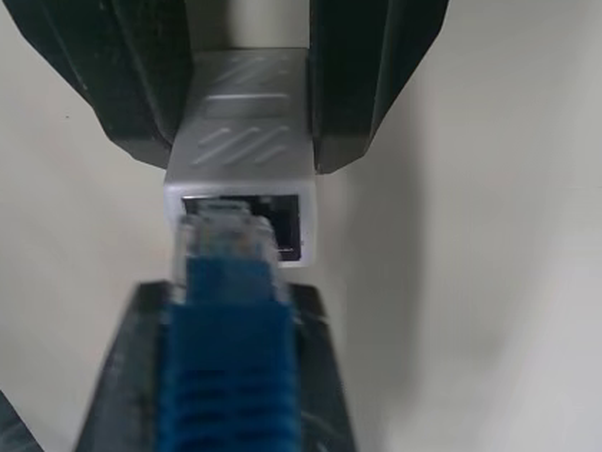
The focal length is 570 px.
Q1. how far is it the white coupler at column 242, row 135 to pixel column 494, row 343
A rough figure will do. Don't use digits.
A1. twelve centimetres

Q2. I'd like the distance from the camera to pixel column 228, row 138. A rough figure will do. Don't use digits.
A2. eight centimetres

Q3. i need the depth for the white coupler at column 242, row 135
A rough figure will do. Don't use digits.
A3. eight centimetres

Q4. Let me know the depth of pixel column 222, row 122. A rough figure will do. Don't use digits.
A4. eight centimetres

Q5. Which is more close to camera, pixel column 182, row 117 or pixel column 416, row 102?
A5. pixel column 182, row 117

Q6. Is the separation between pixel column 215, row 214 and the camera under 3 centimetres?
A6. no

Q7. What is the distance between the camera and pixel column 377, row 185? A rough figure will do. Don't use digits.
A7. thirteen centimetres

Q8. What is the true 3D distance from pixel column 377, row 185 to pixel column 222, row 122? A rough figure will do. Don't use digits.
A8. five centimetres

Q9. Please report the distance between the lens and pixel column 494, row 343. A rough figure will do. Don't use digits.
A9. seventeen centimetres

